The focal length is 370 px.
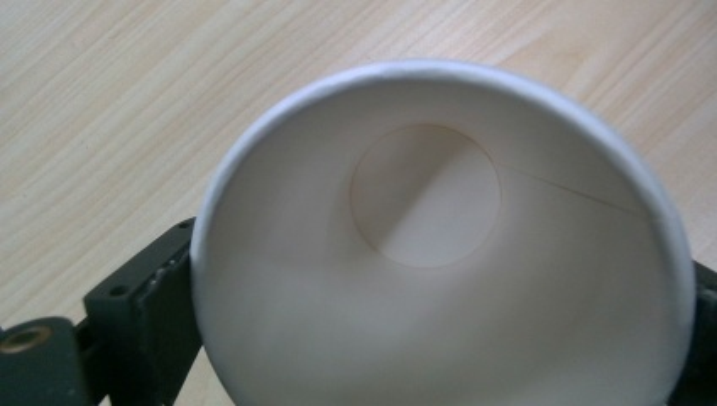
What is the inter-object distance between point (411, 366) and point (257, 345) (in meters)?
0.037

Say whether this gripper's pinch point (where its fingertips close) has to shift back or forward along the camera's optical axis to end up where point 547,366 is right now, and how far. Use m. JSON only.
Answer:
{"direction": "back", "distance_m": 0.041}

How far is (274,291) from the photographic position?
0.280ft

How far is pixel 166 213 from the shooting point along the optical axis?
0.561ft

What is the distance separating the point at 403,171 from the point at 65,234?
16.3 cm

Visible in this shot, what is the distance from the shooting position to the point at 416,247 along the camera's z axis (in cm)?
13.8

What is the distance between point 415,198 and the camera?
138mm

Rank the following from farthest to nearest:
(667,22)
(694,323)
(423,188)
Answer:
(667,22) → (423,188) → (694,323)

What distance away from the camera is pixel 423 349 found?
0.091 metres

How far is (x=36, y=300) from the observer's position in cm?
17.2

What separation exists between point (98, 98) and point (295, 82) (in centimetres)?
9.8

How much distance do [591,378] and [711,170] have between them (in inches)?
5.77

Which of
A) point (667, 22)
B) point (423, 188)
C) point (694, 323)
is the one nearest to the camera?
point (694, 323)

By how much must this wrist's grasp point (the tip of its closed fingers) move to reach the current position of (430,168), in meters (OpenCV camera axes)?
(0.016, -0.019, 0.020)

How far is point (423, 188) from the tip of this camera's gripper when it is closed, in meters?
0.030

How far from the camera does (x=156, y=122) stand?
176 millimetres

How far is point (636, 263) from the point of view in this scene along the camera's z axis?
0.058m

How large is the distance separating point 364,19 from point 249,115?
7.1 centimetres

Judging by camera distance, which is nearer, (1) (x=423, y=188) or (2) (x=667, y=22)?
(1) (x=423, y=188)

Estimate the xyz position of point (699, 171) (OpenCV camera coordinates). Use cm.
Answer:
(14.4, -1.3, 15.3)

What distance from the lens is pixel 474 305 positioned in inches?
3.70

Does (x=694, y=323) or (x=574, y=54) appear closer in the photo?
(x=694, y=323)

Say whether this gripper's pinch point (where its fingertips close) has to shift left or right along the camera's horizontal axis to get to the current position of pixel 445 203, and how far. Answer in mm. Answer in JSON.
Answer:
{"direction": "right", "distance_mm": 22}

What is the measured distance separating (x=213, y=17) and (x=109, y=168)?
0.293 ft

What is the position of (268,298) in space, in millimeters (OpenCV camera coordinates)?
(-20, 22, 83)

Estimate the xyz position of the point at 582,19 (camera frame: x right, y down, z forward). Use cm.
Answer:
(10.2, -8.3, 16.4)

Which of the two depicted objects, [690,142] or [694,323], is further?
[690,142]
